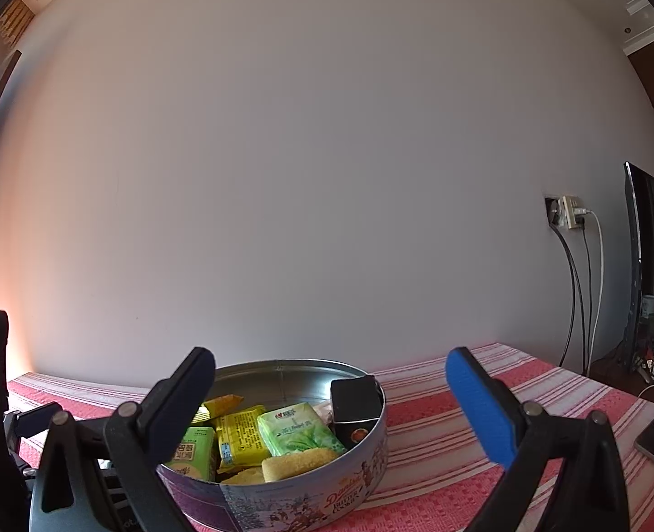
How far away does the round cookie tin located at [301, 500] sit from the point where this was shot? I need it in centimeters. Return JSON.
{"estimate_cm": 13.9}
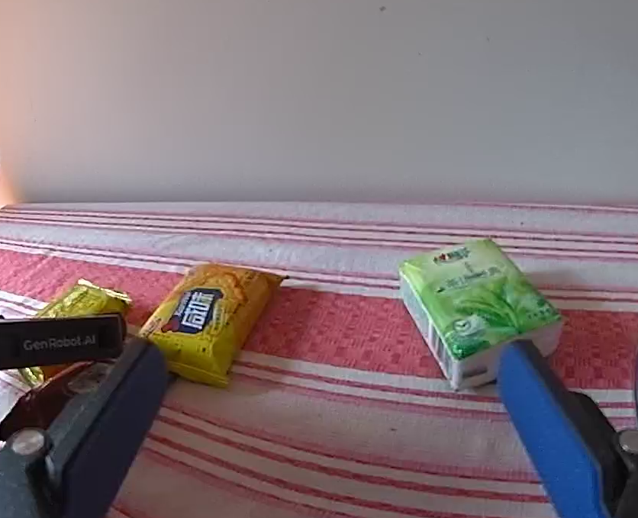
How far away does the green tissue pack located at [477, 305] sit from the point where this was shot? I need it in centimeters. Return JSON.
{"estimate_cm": 19.9}
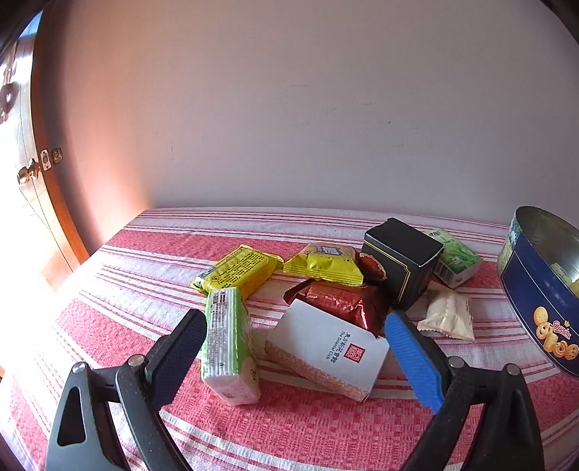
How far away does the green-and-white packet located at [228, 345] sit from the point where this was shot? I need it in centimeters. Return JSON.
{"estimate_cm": 11.6}
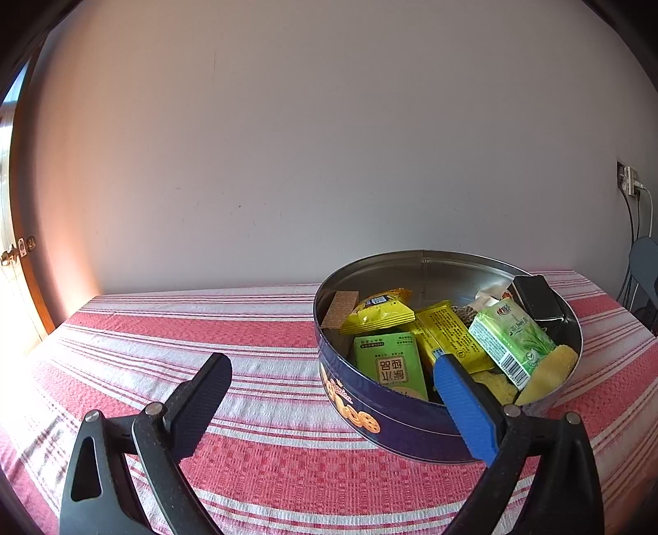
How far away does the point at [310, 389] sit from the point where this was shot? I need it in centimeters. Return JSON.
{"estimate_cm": 21.9}
